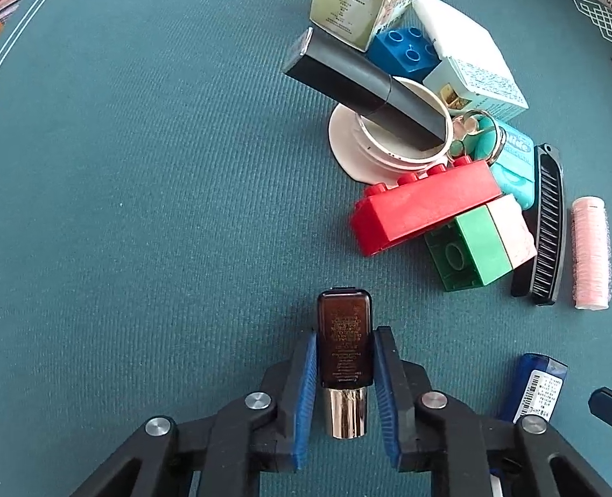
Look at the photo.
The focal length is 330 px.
depth check: the spot at pixel column 209, row 373 vs the spot at pixel column 275, row 112, which is farther
Tell me briefly.
My answer is the spot at pixel column 275, row 112.

What distance is there between the spot at pixel column 209, row 373 and the spot at pixel column 291, row 461 (inches)? Tell me briefly.
Close to 2.9 in.

Estimate the distance that separates the spot at pixel column 275, row 112 and the spot at pixel column 144, row 254. Give it in inches. Tell me briefly.
My estimate is 3.6 in.

Give the depth of the spot at pixel column 147, row 313 relative to the camera. Give it in inches. Tell me briefly.
The camera is 5.2 in from the spot at pixel column 147, row 313.

Quick one: how much further out is the spot at pixel column 144, row 254 than the spot at pixel column 291, row 461 (inches)? Tell me briefly.
Estimated 2.8 in.

